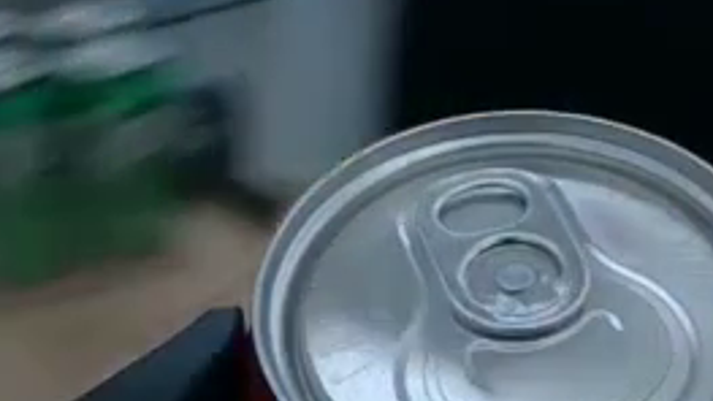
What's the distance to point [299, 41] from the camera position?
The camera is 121.8 in from point [299, 41].
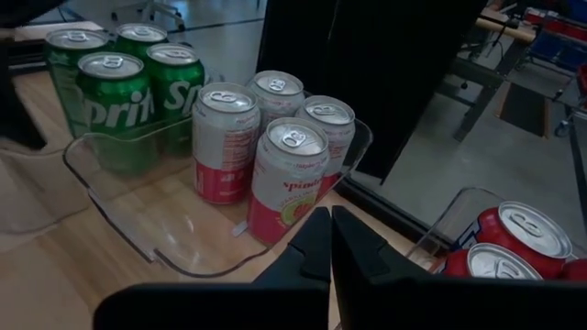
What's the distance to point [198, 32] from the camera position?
The camera is 112.5 in from point [198, 32].
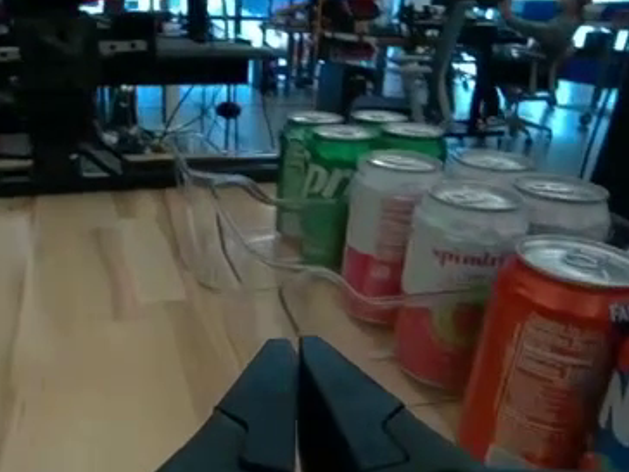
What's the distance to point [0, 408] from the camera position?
The camera is 12.2 in from point [0, 408].
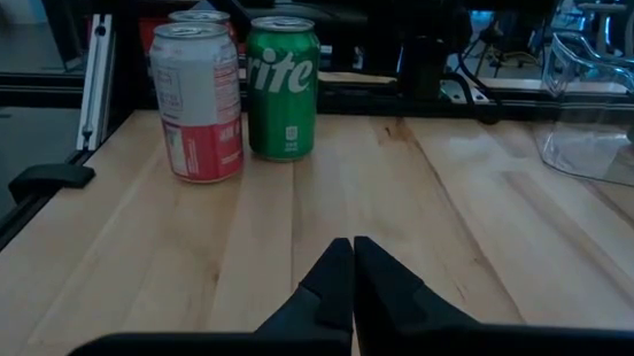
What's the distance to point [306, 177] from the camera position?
The camera is 13.6 in from point [306, 177].
